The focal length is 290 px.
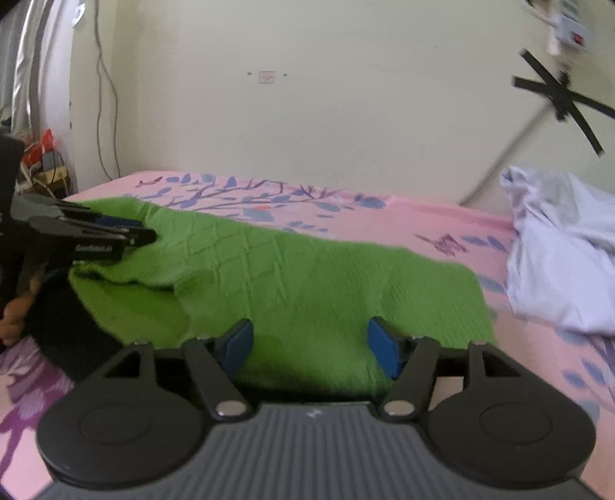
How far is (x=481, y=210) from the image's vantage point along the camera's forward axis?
1.345 ft

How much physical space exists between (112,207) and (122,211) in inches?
0.56

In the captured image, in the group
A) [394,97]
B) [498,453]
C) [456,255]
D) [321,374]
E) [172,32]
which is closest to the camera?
[498,453]

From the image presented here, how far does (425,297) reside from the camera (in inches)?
6.35

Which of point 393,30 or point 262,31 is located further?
point 262,31

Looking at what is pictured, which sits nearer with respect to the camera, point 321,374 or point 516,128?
point 321,374

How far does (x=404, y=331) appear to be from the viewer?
5.84 inches

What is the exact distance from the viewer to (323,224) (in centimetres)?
37.7

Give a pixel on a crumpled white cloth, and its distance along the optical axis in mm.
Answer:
(561, 262), 202 mm

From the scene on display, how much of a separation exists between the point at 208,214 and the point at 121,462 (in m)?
0.243

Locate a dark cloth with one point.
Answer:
[65,339]

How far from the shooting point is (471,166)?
1.274ft

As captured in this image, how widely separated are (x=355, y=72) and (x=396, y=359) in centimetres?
44.7

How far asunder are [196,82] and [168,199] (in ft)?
0.903

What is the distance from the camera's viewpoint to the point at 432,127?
0.387 meters

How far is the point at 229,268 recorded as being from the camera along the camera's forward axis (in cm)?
20.3

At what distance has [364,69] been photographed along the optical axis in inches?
15.10

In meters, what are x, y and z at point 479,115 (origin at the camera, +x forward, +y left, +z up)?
(0.346, -0.248, 0.214)

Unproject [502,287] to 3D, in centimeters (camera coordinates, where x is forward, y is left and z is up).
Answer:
(24.7, -19.0, -3.3)
